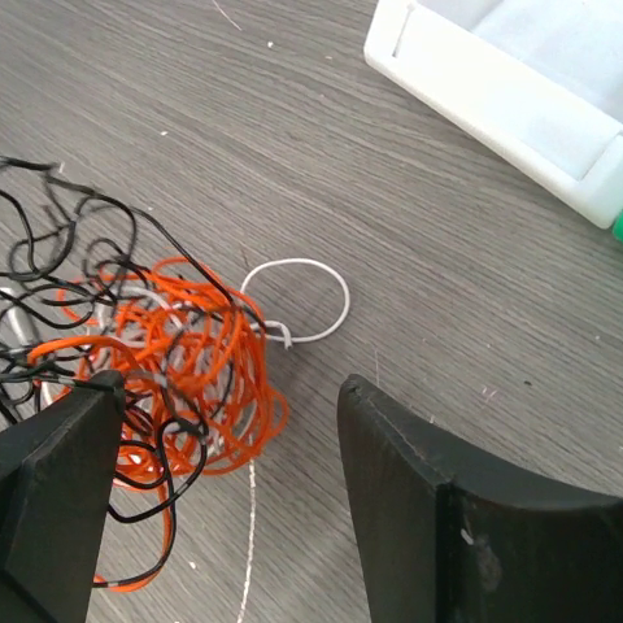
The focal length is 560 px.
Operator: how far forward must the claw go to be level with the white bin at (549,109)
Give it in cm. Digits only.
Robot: 9.0
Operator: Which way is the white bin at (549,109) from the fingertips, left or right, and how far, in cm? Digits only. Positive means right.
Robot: 10.7
